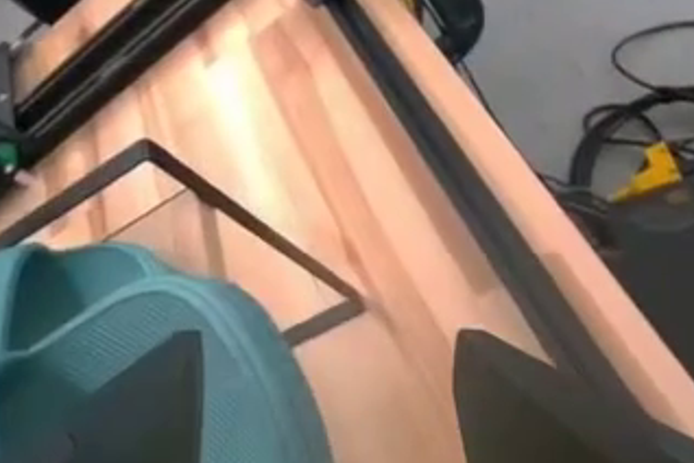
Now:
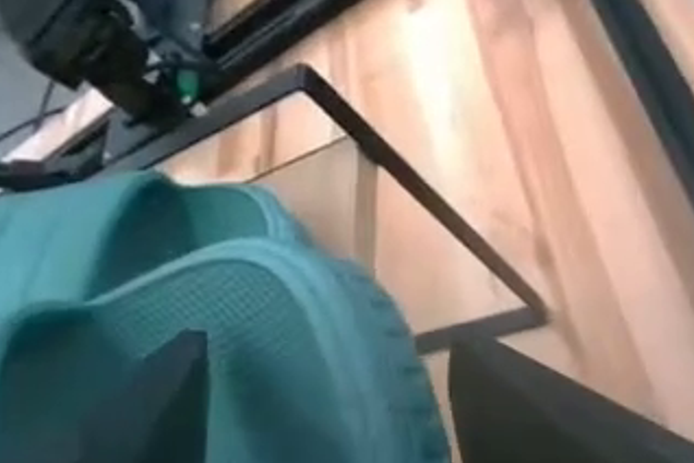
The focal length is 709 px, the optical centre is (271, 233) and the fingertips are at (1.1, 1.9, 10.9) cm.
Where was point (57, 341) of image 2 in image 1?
[17, 388]
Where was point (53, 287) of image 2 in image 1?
out of view
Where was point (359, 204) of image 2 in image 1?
[206, 245]
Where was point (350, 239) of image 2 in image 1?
[205, 273]
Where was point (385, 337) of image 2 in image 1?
[269, 338]
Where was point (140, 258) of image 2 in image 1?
[40, 315]
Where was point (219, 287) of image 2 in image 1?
[140, 316]
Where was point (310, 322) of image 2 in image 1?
[217, 332]
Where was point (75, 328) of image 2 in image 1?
[26, 374]
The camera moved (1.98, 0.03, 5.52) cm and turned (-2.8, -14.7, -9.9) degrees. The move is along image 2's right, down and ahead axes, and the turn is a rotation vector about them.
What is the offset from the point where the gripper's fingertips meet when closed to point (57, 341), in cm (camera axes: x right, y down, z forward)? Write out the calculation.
Match in image 1: (17, 388)
Lens distortion: small
Corrected for the turn = (17, 388) rotated by (2.8, 14.7, 9.9) degrees = (191, 316)
Parallax in x = 191 - 57 = 134 px
Pixels from centre = 191 - 271 = -80 px
Depth = (focal length * move right - pixels from centre * move ahead) / parallax = (709 * 1.98 - (-80) * 5.52) / 134 = (1403.82 - (-441.6)) / 134 = 1845.42 / 134 = 13.8 cm
Right of the camera = (x - centre x) * depth / focal length = (57 - 271) * 13.8 / 709 = -4.2 cm
Down from the camera = (y - centre y) * depth / focal length = (341 - 233) * 13.8 / 709 = 2.1 cm
Offset = (right, down, depth) - fingertips = (-4.2, 2.1, 13.8) - (1.1, 1.9, 10.9) = (-5.3, 0.2, 2.9) cm
Between the fingers? no
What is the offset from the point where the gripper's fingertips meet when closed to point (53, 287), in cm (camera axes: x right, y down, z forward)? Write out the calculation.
Match in image 1: out of view, so can't triangulate
Depth ≈ 19.9 cm
Right of the camera = (x - centre x) * depth / focal length = (53 - 271) * 19.9 / 709 = -6.1 cm
Down from the camera = (y - centre y) * depth / focal length = (287 - 233) * 19.9 / 709 = 1.5 cm
Offset = (right, down, depth) - fingertips = (-6.1, 1.5, 19.9) - (1.1, 1.9, 10.9) = (-7.2, -0.4, 9.0) cm
Between the fingers? no
